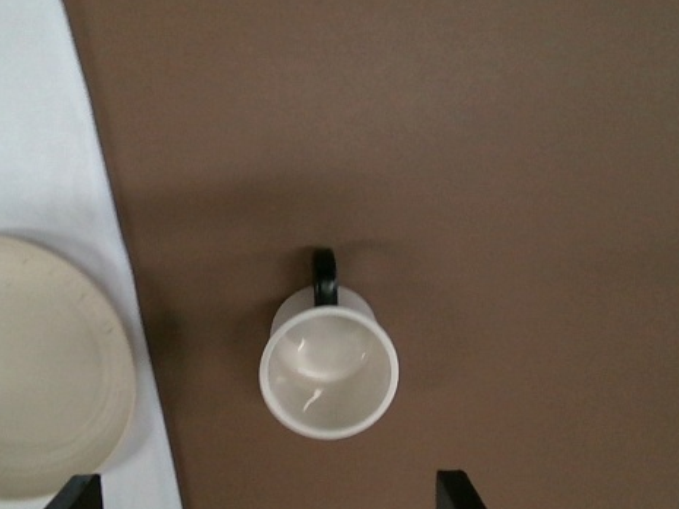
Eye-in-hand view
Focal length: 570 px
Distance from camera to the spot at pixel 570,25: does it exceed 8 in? yes
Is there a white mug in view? yes
